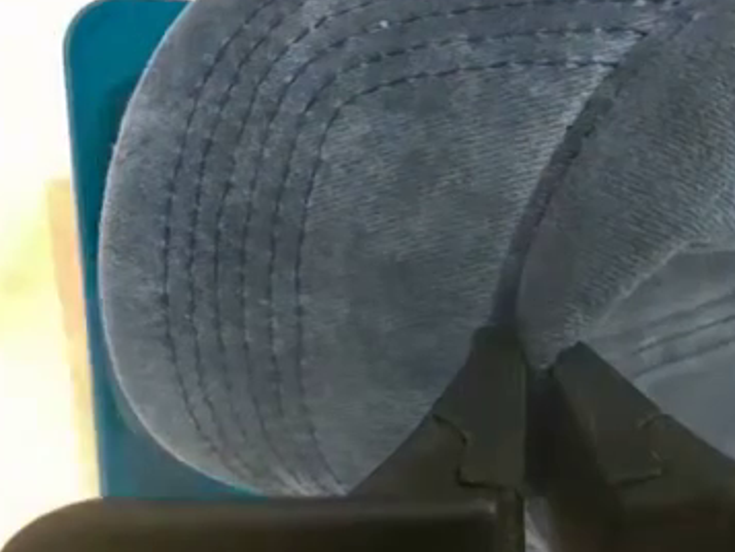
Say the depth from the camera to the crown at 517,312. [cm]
About 10.2 cm.
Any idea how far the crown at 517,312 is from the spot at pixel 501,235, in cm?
1.2 cm
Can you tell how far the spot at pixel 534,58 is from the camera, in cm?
It's about 9.5 cm away.
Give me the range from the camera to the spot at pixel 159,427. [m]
It's 0.131 m away.
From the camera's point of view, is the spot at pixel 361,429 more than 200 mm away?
no
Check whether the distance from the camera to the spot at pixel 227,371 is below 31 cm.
yes
